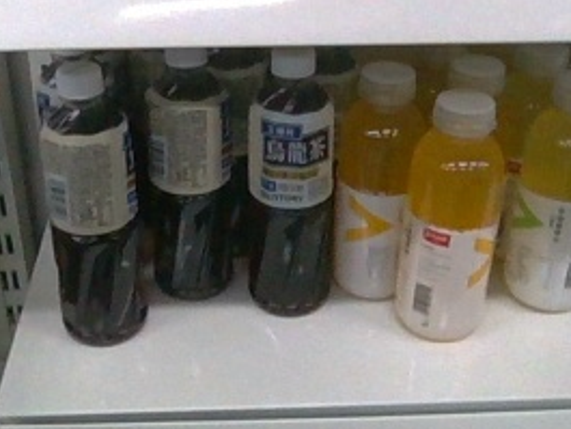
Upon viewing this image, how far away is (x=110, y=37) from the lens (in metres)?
0.44

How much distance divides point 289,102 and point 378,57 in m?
0.10

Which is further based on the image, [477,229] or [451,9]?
[477,229]

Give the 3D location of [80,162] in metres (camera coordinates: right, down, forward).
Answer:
(-0.138, -0.035, 0.580)

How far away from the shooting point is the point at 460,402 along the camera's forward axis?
0.62m

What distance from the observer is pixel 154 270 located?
0.71 metres

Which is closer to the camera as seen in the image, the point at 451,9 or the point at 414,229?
the point at 451,9

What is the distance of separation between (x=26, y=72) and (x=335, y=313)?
39.5cm

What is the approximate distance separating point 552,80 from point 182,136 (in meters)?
0.28

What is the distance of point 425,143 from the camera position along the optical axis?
0.61 metres

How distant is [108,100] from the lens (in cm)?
58.8

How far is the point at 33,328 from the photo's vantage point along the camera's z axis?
0.68 m

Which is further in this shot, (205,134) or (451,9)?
(205,134)

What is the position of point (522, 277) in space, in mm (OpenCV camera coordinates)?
(186, 49, 698)

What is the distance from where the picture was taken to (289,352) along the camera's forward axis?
0.66m

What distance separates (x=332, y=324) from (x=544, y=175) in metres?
0.20

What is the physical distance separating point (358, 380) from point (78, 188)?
24.2 centimetres

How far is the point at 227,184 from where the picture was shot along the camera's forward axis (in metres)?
0.67

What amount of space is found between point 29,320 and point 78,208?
0.14 metres

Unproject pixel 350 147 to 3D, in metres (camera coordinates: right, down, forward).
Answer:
(0.048, -0.050, 0.651)

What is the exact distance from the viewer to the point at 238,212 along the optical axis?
2.253 ft
